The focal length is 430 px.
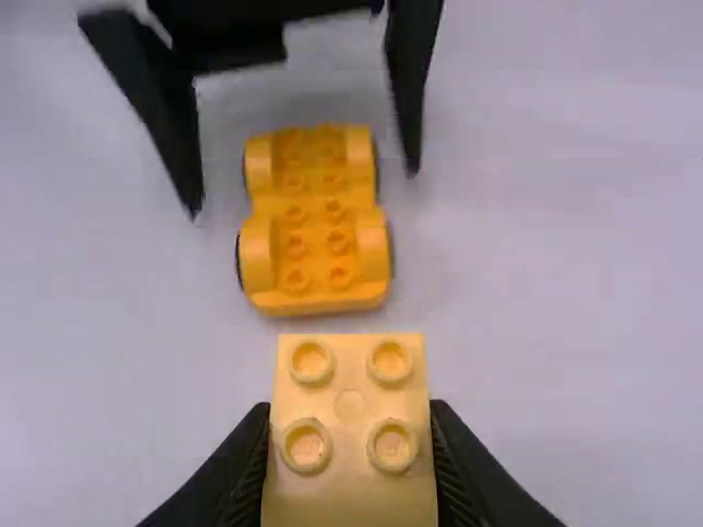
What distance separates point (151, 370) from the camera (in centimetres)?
16.8

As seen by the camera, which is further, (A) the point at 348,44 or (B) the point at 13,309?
(A) the point at 348,44

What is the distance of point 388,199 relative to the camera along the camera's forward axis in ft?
0.69

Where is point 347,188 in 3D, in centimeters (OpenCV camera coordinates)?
(-0.2, -3.5, 18.6)

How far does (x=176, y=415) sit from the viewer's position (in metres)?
0.16

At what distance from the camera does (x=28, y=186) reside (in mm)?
223

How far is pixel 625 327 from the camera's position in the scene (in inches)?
6.70

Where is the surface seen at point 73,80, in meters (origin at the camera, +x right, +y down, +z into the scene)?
(-0.177, -0.119, 0.270)

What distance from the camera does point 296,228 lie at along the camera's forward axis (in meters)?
0.17

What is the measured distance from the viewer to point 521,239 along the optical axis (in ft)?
0.64

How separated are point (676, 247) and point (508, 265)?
7.6 centimetres

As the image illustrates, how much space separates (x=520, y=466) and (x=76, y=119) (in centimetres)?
28.8

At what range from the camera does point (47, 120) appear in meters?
0.25

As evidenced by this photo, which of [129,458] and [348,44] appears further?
[348,44]

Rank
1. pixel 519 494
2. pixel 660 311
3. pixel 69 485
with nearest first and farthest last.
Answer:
1. pixel 519 494
2. pixel 69 485
3. pixel 660 311

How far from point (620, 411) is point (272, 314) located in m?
0.13

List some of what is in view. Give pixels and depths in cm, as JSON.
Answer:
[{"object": "studded block", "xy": [349, 412], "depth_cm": 8.6}]

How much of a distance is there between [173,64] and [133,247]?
8.4 cm
